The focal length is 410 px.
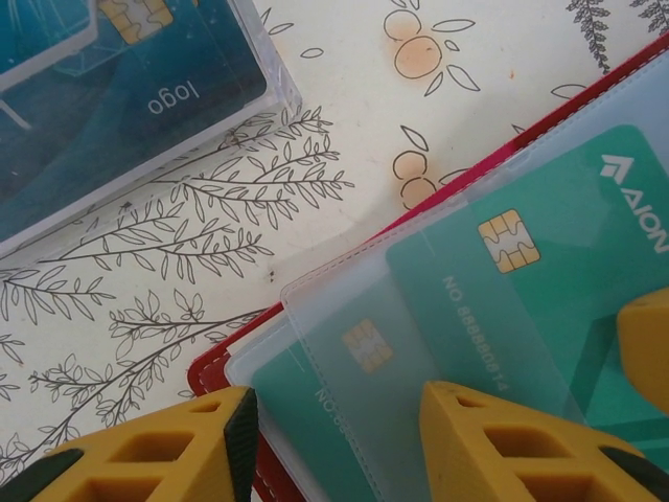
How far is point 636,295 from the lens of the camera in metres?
0.075

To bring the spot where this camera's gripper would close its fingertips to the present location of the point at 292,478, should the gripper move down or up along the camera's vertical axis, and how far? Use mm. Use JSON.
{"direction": "down", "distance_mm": 23}

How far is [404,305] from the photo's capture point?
9.1 centimetres

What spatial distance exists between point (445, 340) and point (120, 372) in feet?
0.279

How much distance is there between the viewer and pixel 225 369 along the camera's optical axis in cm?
9.8

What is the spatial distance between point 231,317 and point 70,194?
0.051m

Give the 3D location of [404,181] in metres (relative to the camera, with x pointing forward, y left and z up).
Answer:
(0.108, -0.019, 0.018)

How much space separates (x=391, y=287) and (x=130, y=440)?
0.058 m

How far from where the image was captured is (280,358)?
94 mm

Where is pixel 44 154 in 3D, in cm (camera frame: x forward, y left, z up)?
(9.2, 6.4, 2.2)

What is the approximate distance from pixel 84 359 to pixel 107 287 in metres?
0.020

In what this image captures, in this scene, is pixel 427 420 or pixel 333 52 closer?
pixel 427 420

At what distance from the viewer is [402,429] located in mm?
92

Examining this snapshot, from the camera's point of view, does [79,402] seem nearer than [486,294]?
No

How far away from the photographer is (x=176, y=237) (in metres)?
0.111

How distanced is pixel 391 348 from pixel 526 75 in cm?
8.0

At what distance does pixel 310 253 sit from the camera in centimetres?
10.9

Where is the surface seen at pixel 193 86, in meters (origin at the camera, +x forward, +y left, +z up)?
(0.094, 0.031, 0.038)

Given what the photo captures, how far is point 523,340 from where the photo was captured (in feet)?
0.277

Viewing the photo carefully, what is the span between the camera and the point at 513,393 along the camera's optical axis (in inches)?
3.45

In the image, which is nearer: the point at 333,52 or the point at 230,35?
the point at 230,35

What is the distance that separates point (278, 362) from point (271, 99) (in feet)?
0.211

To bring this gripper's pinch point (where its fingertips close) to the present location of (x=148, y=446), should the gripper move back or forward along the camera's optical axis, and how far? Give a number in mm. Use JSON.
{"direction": "back", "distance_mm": 22}

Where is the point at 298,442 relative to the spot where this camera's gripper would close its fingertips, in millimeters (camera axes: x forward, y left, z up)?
(0, 9, -9)

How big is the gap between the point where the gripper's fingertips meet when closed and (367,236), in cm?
4.2
